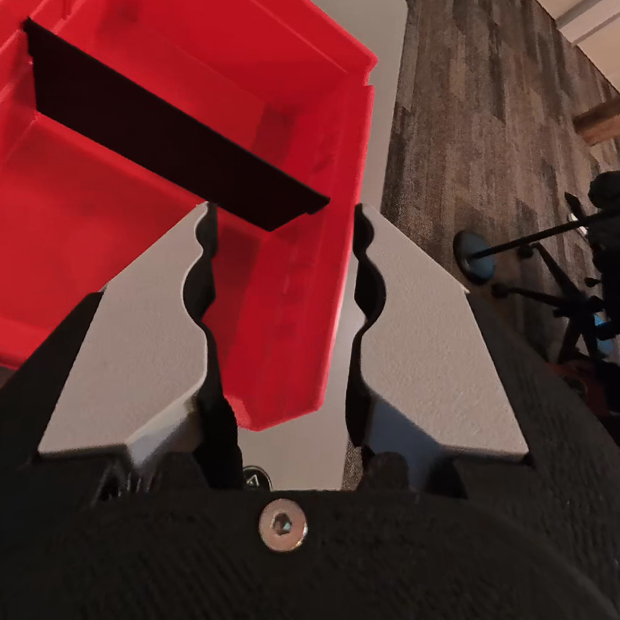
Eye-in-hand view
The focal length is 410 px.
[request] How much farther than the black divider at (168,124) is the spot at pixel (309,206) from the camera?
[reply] 51 mm
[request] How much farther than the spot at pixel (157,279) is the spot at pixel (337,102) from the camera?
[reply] 226 mm
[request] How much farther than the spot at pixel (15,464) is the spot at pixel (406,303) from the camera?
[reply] 29 mm
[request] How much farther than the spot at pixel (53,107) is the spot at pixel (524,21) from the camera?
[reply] 2752 mm
